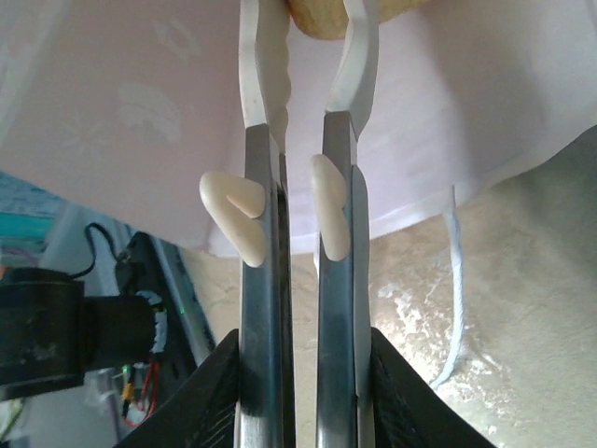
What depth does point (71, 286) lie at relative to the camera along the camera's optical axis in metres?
0.272

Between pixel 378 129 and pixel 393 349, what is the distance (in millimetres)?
164

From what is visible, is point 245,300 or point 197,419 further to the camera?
point 245,300

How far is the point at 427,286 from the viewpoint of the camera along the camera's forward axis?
0.631ft

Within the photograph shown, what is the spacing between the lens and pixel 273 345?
0.262 feet

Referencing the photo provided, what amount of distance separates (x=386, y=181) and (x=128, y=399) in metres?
0.304

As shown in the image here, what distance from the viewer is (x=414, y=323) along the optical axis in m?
0.195

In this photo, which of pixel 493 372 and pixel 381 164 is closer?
pixel 493 372

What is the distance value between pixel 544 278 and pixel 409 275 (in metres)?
0.062

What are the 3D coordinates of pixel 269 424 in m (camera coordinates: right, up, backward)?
(-0.006, -0.042, -0.075)

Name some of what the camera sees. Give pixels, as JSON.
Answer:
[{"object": "pastry", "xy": [317, 17]}]

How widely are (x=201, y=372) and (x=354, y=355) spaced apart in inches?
1.25

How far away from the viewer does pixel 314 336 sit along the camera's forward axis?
23.5cm

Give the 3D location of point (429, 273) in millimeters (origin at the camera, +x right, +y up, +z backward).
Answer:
(69, -27, -193)

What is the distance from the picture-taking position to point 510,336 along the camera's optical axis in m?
0.165

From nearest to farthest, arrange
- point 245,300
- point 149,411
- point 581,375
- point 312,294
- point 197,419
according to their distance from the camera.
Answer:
point 197,419
point 245,300
point 581,375
point 312,294
point 149,411

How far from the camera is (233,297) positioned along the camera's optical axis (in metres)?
0.289

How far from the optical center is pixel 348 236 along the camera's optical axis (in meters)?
0.086
